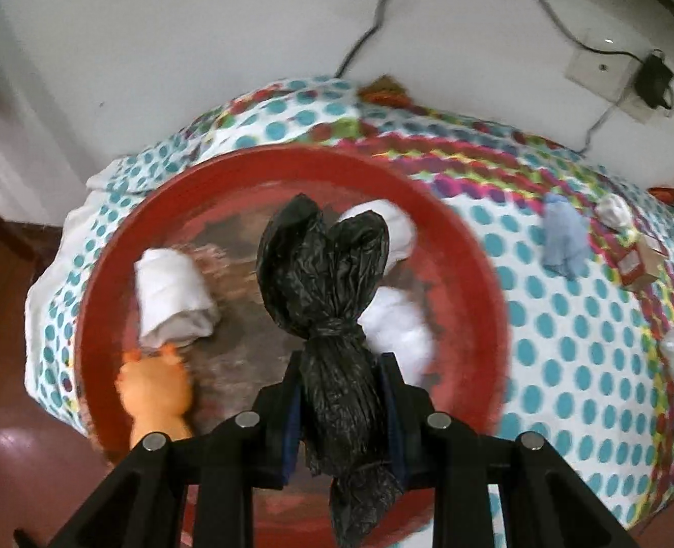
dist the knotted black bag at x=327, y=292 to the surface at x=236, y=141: 10.0 inches
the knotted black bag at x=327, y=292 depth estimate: 4.2 inches
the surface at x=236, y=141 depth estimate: 11.4 inches
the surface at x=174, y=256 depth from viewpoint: 8.0 inches
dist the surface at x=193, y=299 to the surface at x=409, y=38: 14.2 inches
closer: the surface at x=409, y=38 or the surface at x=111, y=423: The surface at x=111, y=423
